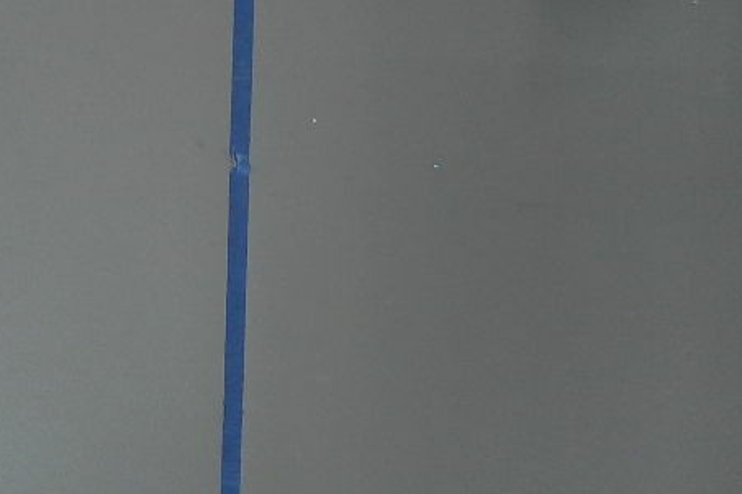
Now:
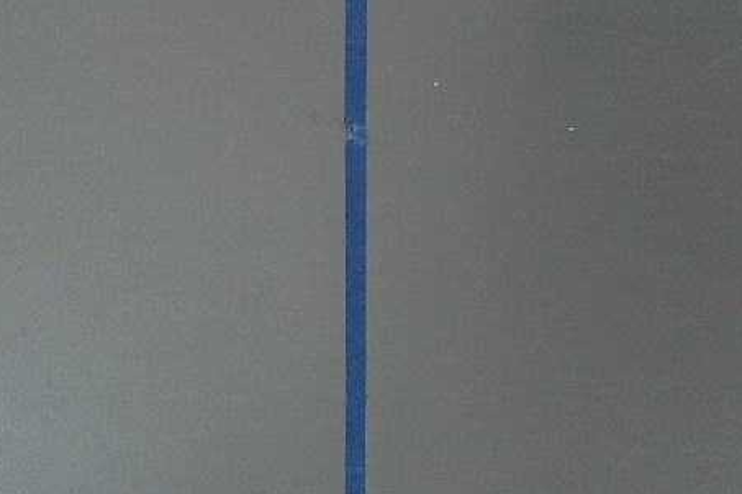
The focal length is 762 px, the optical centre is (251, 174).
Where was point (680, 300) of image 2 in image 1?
[532, 327]
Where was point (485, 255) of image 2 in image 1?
[356, 281]
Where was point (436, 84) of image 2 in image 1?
[314, 120]
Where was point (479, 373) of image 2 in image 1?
[348, 392]
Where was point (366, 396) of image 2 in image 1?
[242, 412]
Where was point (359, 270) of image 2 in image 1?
[239, 292]
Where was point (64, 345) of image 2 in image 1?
out of view
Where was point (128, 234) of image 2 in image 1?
[19, 251]
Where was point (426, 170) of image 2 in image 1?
[304, 200]
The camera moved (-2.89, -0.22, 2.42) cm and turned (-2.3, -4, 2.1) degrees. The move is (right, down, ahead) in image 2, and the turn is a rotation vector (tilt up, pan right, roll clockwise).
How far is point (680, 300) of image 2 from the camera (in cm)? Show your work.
In image 1: (532, 327)
Lens distortion: small
Without the rotation = (532, 327) rotated by (2.3, 4, -2.1) degrees = (597, 288)
Disparity in x = 597 - 680 = -83 px
Pixels from centre = 597 - 251 = 346 px
Depth = (focal length · move right - pixels from centre · move ahead) / disparity = (762 · (-2.89) - 346 · 2.42) / (-83) = (-2202.18 - 837.32) / (-83) = -3039.5 / (-83) = 36.6 cm
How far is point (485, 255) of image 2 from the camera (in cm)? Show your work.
In image 1: (356, 281)
Lens distortion: small
Without the rotation = (356, 281) rotated by (2.3, 4, -2.1) degrees = (414, 246)
Disparity in x = 414 - 485 = -71 px
Pixels from centre = 414 - 251 = 163 px
Depth = (focal length · move right - pixels from centre · move ahead) / disparity = (762 · (-2.89) - 163 · 2.42) / (-71) = (-2202.18 - 394.46) / (-71) = -2596.64 / (-71) = 36.6 cm
